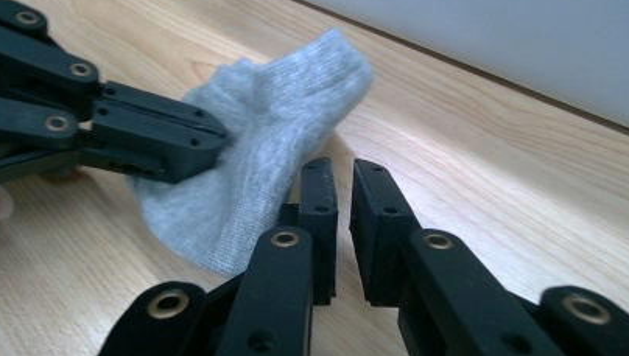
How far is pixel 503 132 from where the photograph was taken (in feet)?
0.46

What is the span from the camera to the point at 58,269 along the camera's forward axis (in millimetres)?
124

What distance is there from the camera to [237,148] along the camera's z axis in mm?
103

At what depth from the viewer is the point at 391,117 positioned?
0.15 meters

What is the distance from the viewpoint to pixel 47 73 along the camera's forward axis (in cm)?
10.0

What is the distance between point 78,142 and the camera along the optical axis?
0.327 feet

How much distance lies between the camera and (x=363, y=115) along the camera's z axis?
5.89 inches

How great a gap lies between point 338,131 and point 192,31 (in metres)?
0.11

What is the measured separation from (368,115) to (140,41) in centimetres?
13.8

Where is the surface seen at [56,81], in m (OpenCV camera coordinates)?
(-0.079, -0.030, 0.102)

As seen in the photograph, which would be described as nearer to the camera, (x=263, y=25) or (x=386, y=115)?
(x=386, y=115)

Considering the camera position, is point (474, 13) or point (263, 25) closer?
point (474, 13)

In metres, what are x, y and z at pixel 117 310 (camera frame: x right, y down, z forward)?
(-0.067, 0.045, 0.115)

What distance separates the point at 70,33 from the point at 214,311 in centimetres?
21.8

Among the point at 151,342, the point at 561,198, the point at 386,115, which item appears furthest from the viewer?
the point at 386,115

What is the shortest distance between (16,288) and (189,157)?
8.8cm

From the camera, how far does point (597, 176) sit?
0.13 metres

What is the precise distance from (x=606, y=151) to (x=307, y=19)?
15.2 cm

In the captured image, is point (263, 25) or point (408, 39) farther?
point (263, 25)

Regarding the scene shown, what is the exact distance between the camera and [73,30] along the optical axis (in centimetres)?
20.0

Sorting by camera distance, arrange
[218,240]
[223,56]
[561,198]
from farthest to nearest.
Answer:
[223,56] → [561,198] → [218,240]

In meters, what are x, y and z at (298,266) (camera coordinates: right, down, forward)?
(-0.003, 0.016, 0.061)

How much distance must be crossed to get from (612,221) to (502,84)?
7.0cm
